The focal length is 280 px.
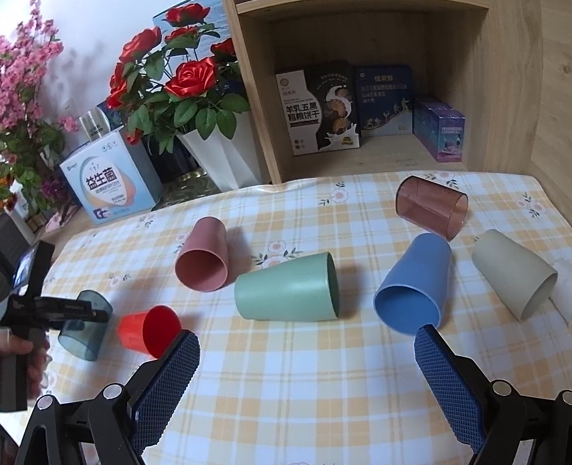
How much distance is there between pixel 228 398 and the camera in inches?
9.60

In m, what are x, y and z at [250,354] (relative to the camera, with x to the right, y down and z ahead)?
(-0.040, 0.131, 0.281)

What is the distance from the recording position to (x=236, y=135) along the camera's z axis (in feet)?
1.563

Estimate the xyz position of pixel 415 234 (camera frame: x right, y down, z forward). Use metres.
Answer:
(0.184, 0.001, 0.365)

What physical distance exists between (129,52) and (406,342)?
0.530 metres

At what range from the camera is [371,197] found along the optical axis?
0.455 m

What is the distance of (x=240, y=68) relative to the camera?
382 mm

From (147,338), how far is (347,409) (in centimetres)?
22.2

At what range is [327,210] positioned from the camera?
1.479 ft

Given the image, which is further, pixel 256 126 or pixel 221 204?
pixel 221 204

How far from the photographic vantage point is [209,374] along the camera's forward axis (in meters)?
0.269

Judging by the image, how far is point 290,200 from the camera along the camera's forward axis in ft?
1.573

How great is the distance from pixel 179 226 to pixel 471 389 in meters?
0.535

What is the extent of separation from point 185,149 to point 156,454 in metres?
0.750

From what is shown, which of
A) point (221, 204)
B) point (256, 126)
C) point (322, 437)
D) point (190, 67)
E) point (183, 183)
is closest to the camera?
point (322, 437)

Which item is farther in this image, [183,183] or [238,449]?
[183,183]

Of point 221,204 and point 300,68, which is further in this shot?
point 300,68

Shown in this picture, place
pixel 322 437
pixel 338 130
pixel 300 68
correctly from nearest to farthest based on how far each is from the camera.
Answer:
1. pixel 322 437
2. pixel 300 68
3. pixel 338 130

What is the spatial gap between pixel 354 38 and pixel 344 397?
0.782m

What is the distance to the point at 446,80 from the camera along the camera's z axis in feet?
1.677

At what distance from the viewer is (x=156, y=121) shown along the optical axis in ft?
1.356

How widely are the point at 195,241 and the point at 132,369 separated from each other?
0.631 feet

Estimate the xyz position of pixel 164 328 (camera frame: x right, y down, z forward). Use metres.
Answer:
(-0.147, 0.111, 0.295)
